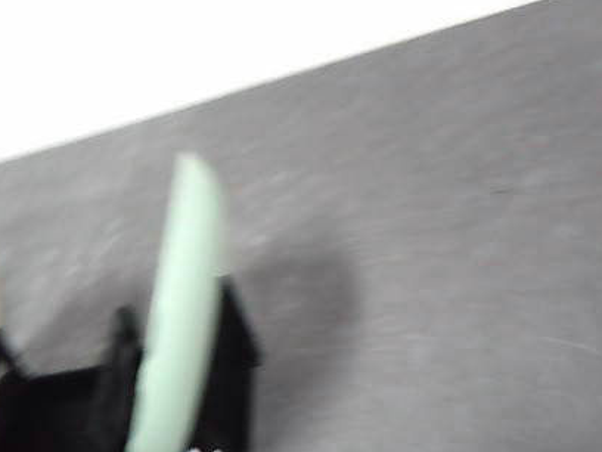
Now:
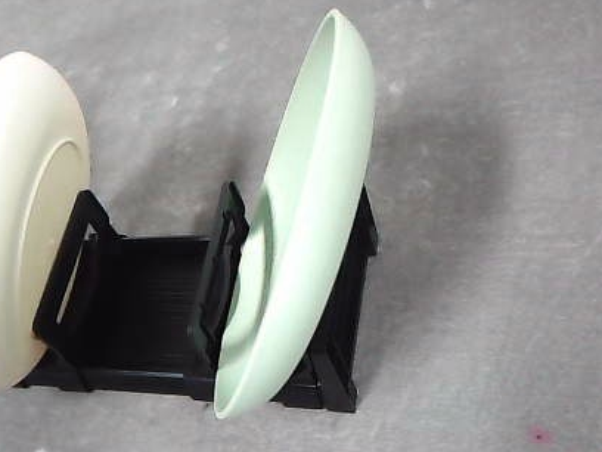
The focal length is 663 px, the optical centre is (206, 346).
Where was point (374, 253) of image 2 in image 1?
[257, 364]
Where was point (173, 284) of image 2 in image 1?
[80, 414]
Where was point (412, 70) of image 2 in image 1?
[271, 225]
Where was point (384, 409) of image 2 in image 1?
out of view
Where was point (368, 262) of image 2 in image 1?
[252, 370]
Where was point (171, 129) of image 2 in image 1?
[73, 289]
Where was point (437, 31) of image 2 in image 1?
[288, 197]
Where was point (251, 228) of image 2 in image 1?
[147, 352]
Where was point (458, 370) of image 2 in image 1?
[340, 448]
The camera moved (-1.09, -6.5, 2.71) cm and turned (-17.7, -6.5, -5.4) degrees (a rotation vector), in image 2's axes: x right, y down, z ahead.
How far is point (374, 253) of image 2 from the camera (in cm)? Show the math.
Same point in image 1: (257, 364)
Lens distortion: small
Corrected for the turn = (257, 364) rotated by (17.7, 6.5, 5.4) degrees = (346, 162)
Disparity in y = 162 - 253 = -91 px
Pixels from centre = 162 - 346 = -184 px
Depth = (focal length × move down - pixels from centre × move ahead) / disparity = (663 × (-6.5) - (-184) × 2.71) / (-91) = (-4309.5 - (-498.64)) / (-91) = -3810.86 / (-91) = 41.9 cm
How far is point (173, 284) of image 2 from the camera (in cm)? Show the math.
Same point in image 1: (80, 414)
Lens distortion: small
Corrected for the turn = (80, 414) rotated by (17.7, 6.5, 5.4) degrees = (159, 199)
Disparity in y = 199 - 284 = -85 px
Pixels from centre = 199 - 346 = -147 px
Depth = (focal length × move down - pixels from centre × move ahead) / disparity = (663 × (-6.5) - (-147) × 2.71) / (-85) = (-4309.5 - (-398.37)) / (-85) = -3911.13 / (-85) = 46.0 cm
